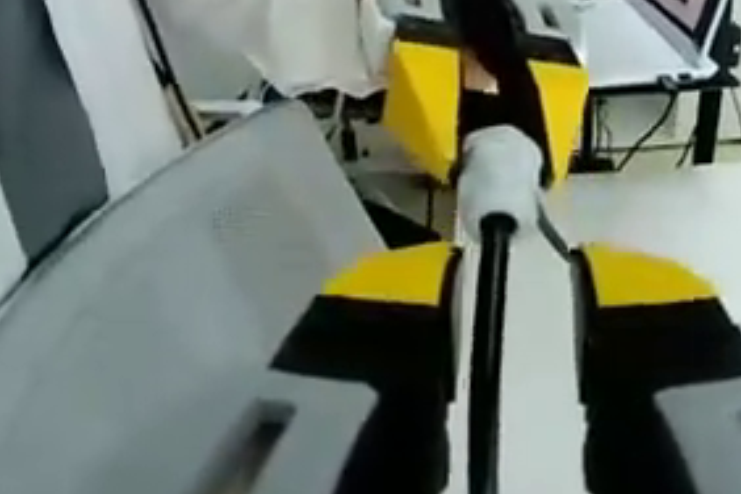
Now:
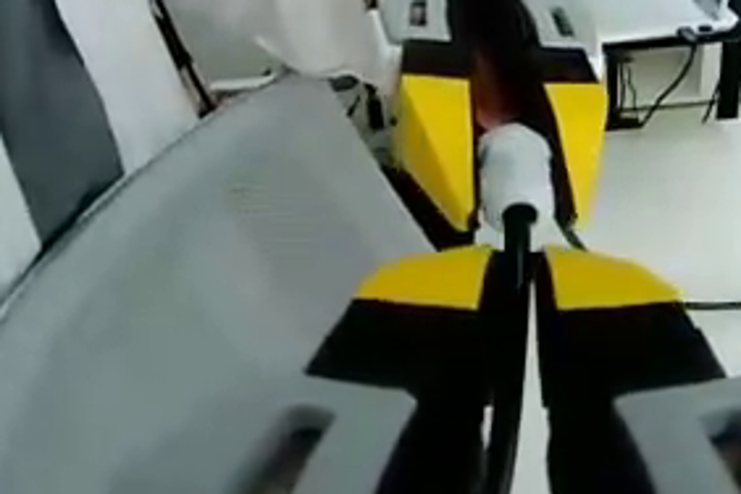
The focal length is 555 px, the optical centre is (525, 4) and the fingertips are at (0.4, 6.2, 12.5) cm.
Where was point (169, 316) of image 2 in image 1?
[148, 337]
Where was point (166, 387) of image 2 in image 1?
[142, 404]
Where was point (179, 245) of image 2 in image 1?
[160, 266]
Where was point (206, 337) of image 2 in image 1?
[182, 357]
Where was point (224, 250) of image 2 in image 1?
[203, 275]
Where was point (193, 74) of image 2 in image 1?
[180, 100]
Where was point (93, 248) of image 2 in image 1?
[77, 267]
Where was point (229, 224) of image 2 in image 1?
[209, 246]
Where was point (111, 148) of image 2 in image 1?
[98, 173]
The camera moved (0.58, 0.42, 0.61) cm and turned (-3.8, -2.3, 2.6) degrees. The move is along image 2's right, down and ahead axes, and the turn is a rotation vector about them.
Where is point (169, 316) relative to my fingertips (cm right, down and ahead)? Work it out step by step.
Match in image 1: (148, 337)
Lens distortion: too large to triangulate
Estimated depth ≈ 18.9 cm
Right of the camera ≈ -16.6 cm
Down from the camera ≈ 14.6 cm
Offset = (right, down, depth) − fingertips = (-16.6, 14.6, 18.9) − (0.4, 6.2, 12.5) = (-17.0, 8.4, 6.4) cm
Between the fingers? no
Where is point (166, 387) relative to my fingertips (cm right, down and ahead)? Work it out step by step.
Match in image 1: (142, 404)
Lens distortion: too large to triangulate
Estimated depth ≈ 16.6 cm
Right of the camera ≈ -16.3 cm
Down from the camera ≈ 17.4 cm
Offset = (right, down, depth) − fingertips = (-16.3, 17.4, 16.6) − (0.4, 6.2, 12.5) = (-16.7, 11.2, 4.1) cm
Between the fingers? no
